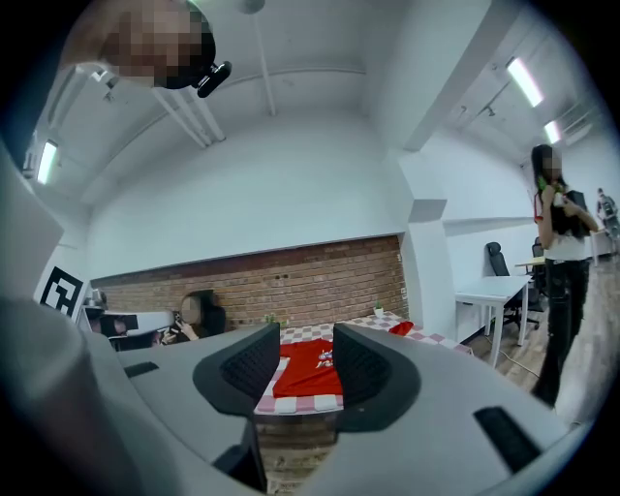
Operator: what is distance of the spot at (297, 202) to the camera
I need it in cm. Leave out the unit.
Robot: 115.1
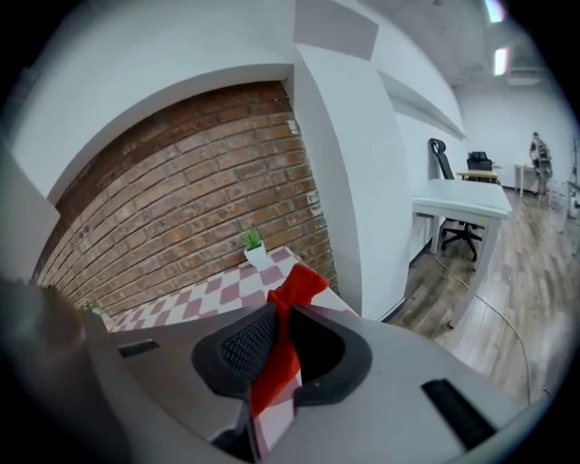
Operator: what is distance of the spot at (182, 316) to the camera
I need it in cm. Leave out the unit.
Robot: 31.7
